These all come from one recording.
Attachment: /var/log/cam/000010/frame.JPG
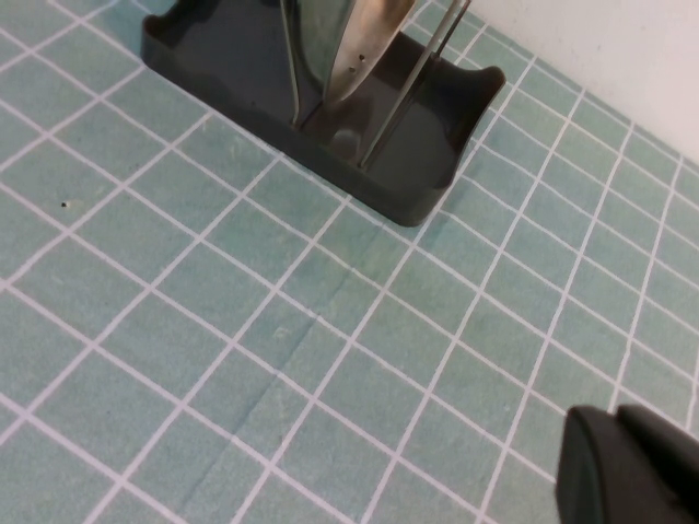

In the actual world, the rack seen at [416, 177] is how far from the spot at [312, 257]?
roughly 10.4 centimeters
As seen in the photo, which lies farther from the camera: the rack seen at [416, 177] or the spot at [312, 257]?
The rack seen at [416, 177] sits farther back.
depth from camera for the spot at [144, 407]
Around 29.2 centimeters.
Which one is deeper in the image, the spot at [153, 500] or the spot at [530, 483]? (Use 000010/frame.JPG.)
I think the spot at [530, 483].
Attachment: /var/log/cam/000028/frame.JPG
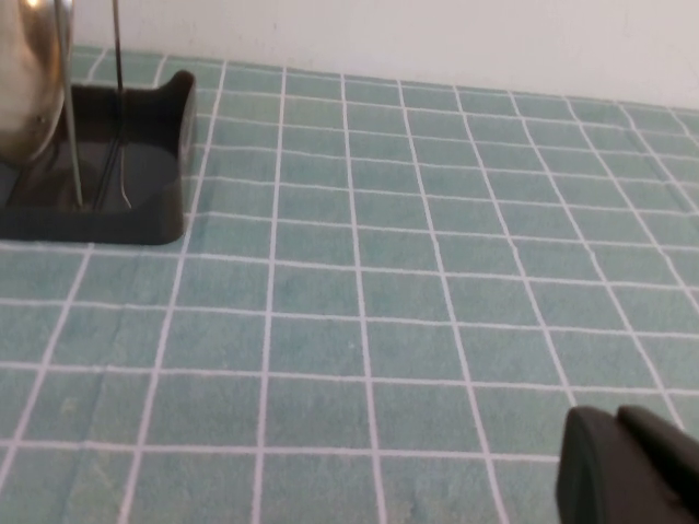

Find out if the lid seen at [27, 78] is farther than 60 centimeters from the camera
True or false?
False.
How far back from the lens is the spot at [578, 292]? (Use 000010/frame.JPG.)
Somewhere near 41.8 centimeters.
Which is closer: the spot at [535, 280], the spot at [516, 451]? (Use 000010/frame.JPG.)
The spot at [516, 451], it seems.
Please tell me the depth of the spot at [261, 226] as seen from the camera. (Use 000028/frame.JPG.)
38.7 centimeters from the camera.
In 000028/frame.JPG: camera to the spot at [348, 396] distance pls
That's 29.9 centimeters.
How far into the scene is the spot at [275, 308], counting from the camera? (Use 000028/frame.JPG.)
The spot at [275, 308] sits about 33.6 centimeters away.
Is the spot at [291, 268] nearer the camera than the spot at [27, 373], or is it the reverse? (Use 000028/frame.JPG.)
The spot at [27, 373], by the look of it.
